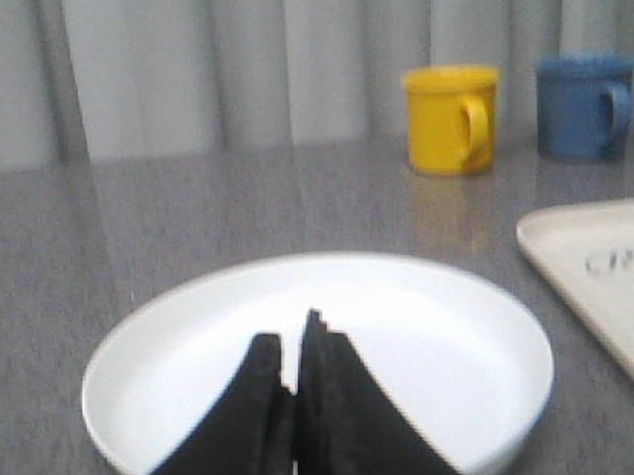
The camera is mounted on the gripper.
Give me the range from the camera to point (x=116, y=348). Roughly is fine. 32 centimeters.
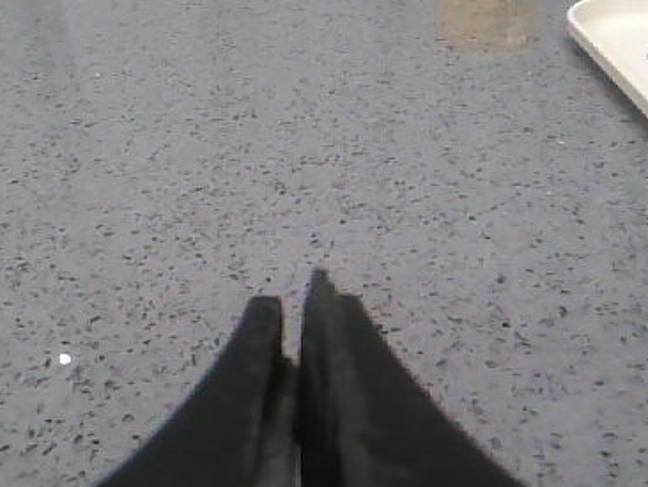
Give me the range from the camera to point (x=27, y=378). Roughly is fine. 22 centimeters.
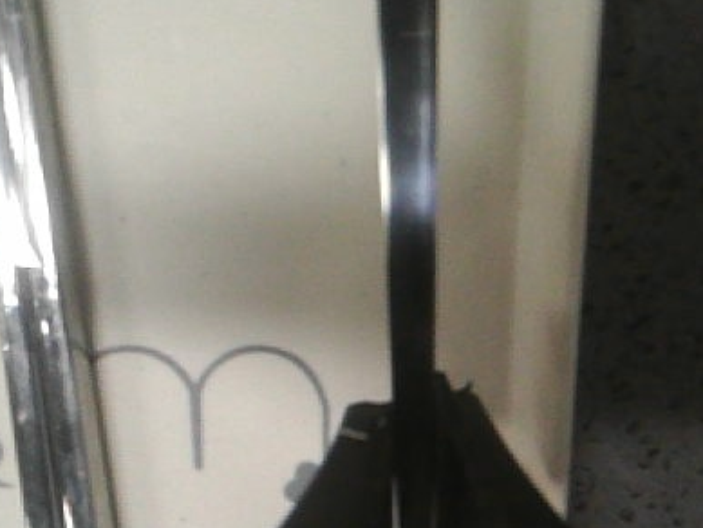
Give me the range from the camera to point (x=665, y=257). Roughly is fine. 14 centimeters.
